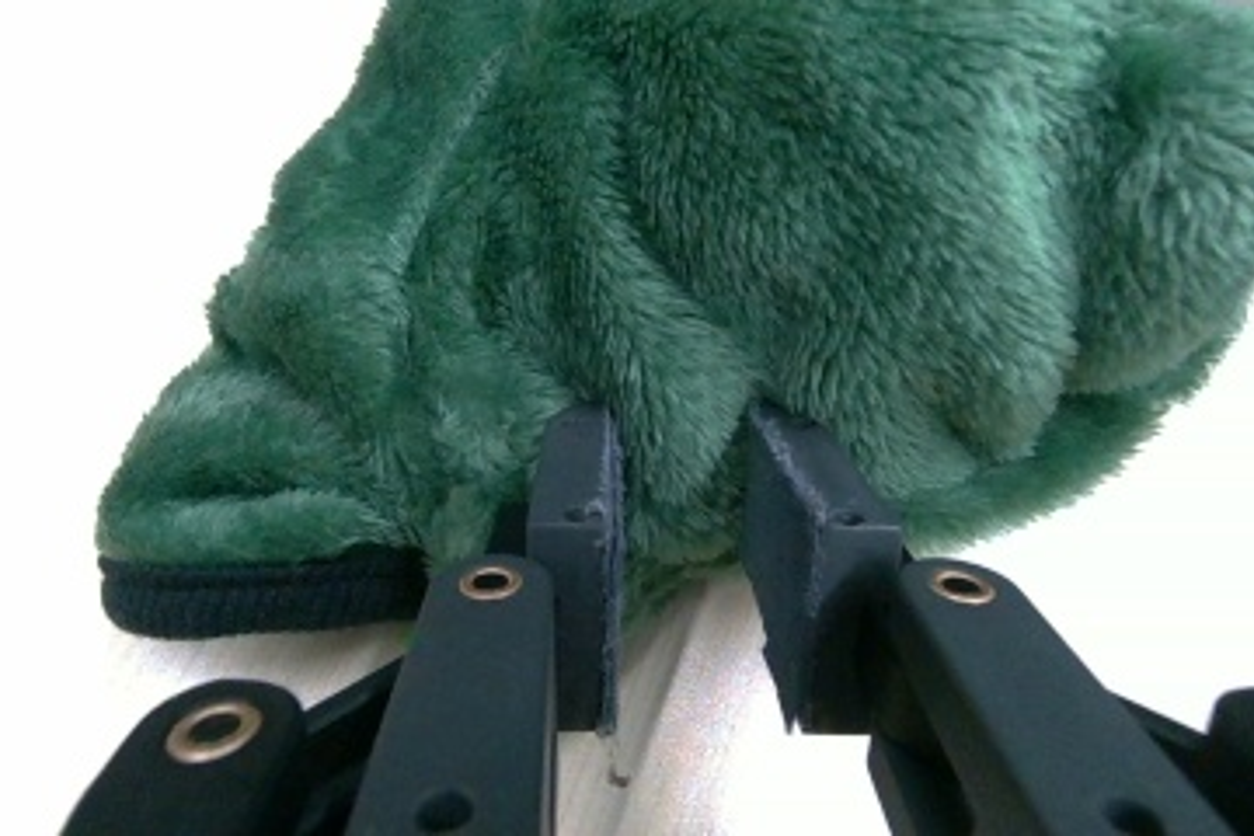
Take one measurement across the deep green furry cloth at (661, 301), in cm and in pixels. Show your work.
Real span ~ 12.8 cm
Opposite edges: (214, 301), (1245, 301)
Span in pixels = 1245 - 214 = 1031 px
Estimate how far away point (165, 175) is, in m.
0.185
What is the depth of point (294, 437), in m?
0.101
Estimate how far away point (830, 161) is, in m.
0.083
